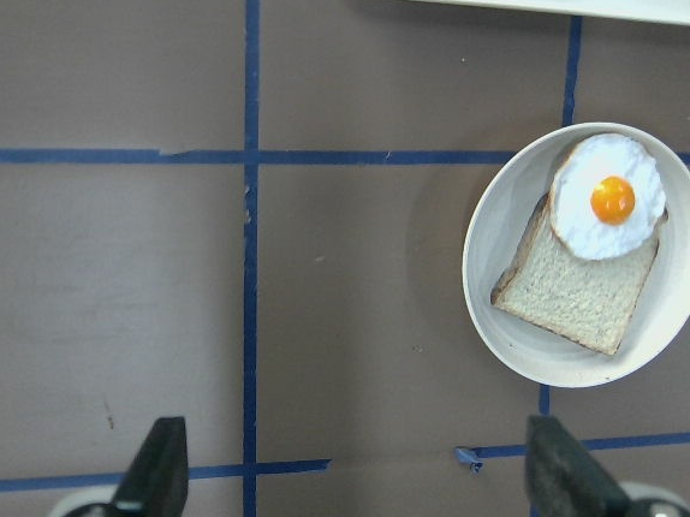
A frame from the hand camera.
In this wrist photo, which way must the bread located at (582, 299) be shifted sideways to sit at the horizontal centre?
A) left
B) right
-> A
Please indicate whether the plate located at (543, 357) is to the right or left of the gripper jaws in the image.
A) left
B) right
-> B
